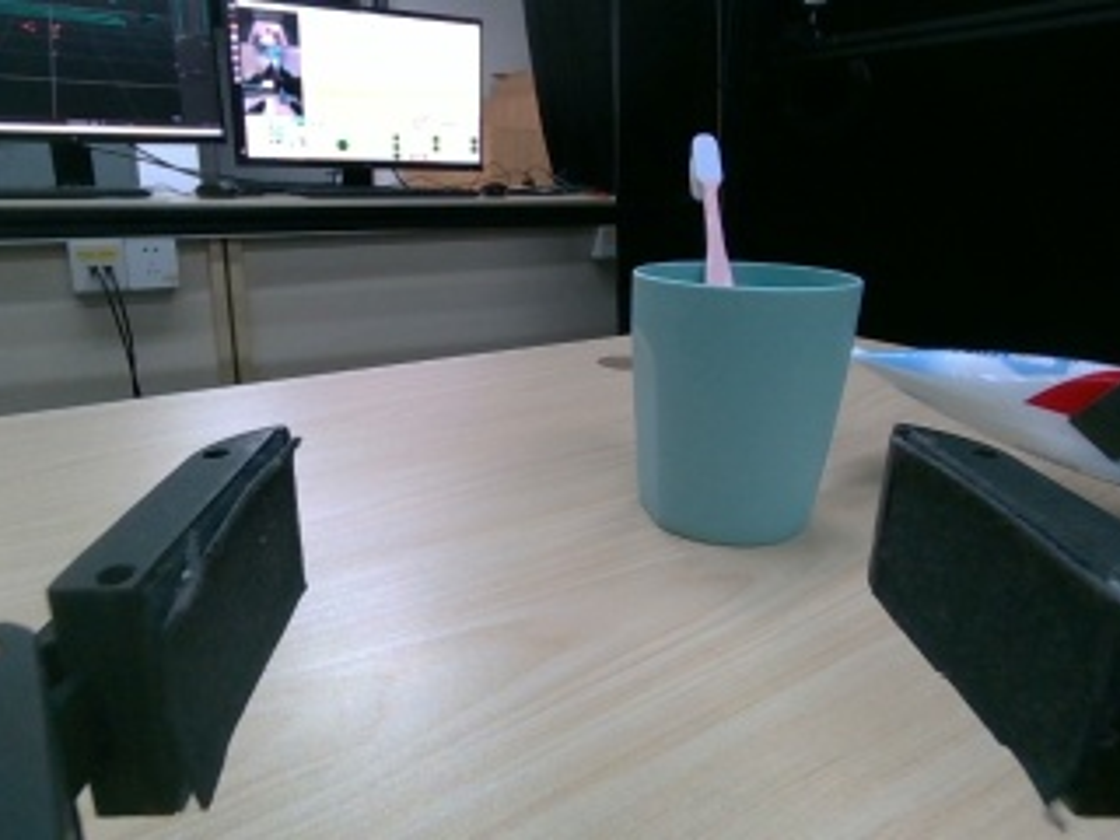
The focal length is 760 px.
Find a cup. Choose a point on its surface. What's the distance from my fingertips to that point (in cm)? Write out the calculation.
Where the fingertips would meet: at (576, 471), depth ≈ 11.4 cm
Cup: at (736, 400), depth ≈ 27.2 cm
Forward = object depth - fingertip depth = 27.2 - 11.4 = 15.8 cm
Right of the fingertips ≈ 7.1 cm
Down from the fingertips ≈ -1.5 cm
Distance = √(forward² + right² + down²) = √(15.8² + 7.1² + (-1.5)²) = 17.4 cm
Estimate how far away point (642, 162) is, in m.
1.442
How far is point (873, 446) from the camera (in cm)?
41.0
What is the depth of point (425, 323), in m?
1.695
